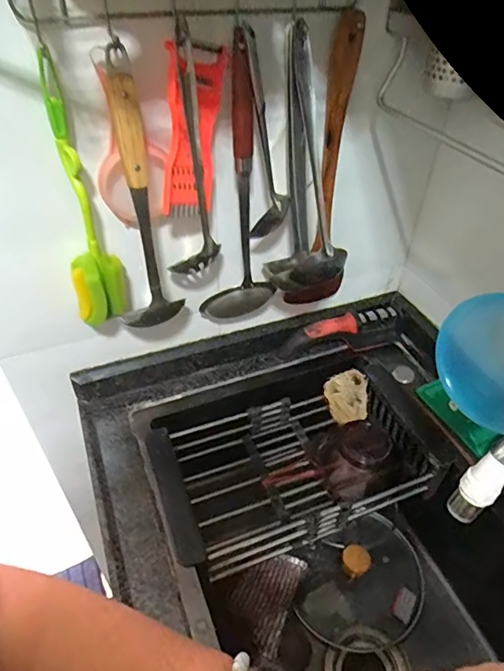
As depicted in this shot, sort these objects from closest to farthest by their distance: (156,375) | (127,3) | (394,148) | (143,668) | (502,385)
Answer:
(143,668)
(127,3)
(502,385)
(394,148)
(156,375)

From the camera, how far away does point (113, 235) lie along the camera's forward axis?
58.0 cm

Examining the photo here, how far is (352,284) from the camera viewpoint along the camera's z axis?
760 millimetres

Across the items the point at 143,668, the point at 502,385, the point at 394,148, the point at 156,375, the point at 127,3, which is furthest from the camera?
the point at 156,375

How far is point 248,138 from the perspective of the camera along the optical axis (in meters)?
0.515

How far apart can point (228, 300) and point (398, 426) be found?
326mm

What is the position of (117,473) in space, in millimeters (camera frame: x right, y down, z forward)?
(-178, 184, 627)

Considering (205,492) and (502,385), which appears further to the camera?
(205,492)

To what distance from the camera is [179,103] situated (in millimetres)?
460

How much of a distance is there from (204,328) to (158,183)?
256 mm

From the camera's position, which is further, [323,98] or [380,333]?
[380,333]

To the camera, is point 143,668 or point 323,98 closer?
point 143,668

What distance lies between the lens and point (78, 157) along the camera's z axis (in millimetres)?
458

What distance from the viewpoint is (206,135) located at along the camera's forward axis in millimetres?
495

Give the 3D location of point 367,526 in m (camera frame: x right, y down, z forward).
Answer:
(0.180, 0.300, 0.741)

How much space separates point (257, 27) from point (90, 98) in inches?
6.93

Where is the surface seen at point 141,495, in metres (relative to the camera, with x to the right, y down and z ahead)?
(-0.138, 0.200, 0.591)

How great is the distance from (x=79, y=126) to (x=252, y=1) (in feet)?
0.657

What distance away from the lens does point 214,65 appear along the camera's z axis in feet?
1.525

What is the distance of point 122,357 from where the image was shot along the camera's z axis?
70.1cm

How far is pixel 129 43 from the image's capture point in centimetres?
42.9

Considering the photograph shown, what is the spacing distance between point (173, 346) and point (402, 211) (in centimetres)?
39.6

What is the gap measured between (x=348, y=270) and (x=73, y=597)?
58.9 centimetres
